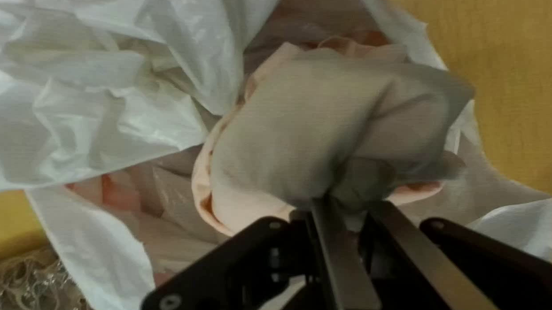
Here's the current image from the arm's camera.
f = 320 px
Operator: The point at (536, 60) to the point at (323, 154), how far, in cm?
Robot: roughly 26.1 centimeters
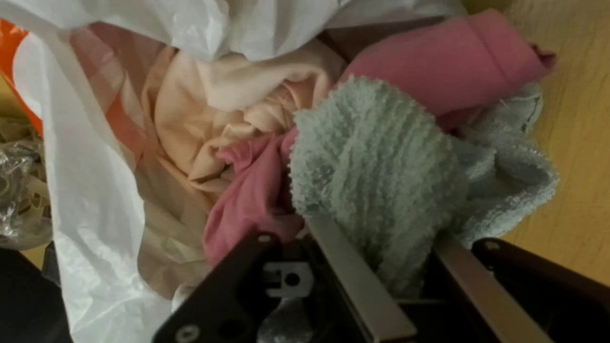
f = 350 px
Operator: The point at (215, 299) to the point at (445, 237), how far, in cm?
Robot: roughly 7.3 centimeters
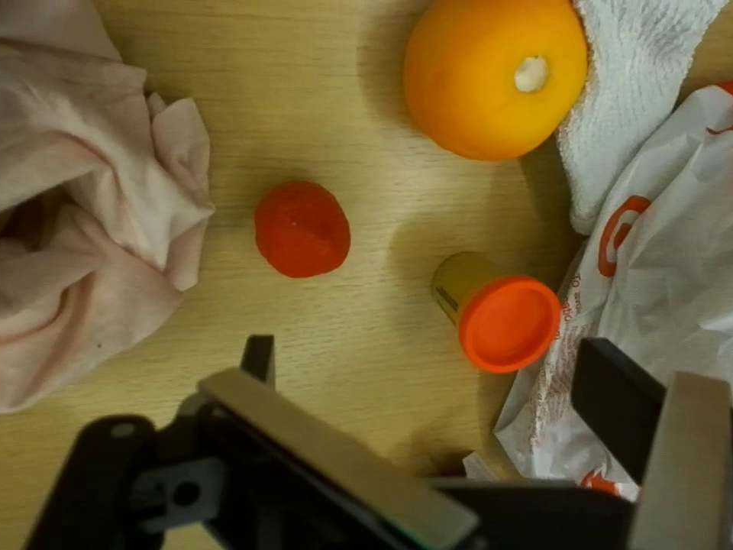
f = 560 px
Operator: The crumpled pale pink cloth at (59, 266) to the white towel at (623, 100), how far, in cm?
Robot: roughly 25.4 centimeters
